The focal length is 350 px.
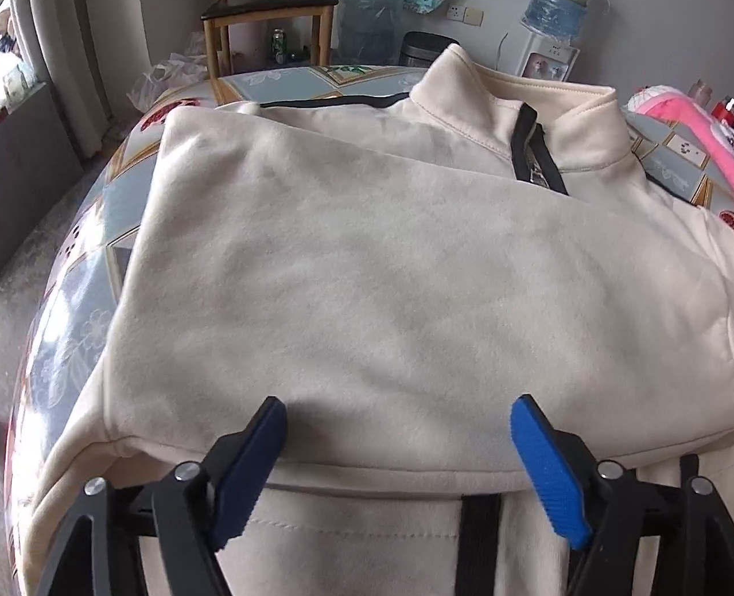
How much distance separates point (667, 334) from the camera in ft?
0.479

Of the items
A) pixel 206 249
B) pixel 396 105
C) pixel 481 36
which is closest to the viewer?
pixel 206 249

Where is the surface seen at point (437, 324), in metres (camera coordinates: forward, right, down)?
(0.142, 0.028, 0.011)

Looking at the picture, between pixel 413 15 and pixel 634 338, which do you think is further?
pixel 413 15

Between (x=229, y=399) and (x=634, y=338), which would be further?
(x=634, y=338)

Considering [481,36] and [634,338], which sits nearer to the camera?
[634,338]

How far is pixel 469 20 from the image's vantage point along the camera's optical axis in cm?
121.6

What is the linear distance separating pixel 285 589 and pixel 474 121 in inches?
10.76

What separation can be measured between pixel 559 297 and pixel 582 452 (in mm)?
91

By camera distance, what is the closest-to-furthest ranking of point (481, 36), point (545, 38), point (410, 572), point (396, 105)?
point (410, 572) → point (396, 105) → point (545, 38) → point (481, 36)

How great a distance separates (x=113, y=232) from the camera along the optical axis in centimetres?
17.2

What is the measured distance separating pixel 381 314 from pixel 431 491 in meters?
0.071

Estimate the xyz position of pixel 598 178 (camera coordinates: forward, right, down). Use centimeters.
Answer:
(21.8, 17.6, -9.6)

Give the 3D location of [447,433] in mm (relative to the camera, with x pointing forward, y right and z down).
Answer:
(112, 27, 46)

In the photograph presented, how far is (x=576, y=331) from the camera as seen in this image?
140 mm

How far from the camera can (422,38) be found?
3.843 ft

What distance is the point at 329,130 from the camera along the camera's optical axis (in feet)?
0.714

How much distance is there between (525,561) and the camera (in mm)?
90

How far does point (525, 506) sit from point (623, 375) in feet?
0.269

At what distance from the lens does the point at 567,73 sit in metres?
1.176

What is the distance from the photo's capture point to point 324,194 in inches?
6.85

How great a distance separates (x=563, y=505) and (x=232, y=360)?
0.114m

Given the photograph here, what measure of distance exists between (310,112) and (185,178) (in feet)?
0.363
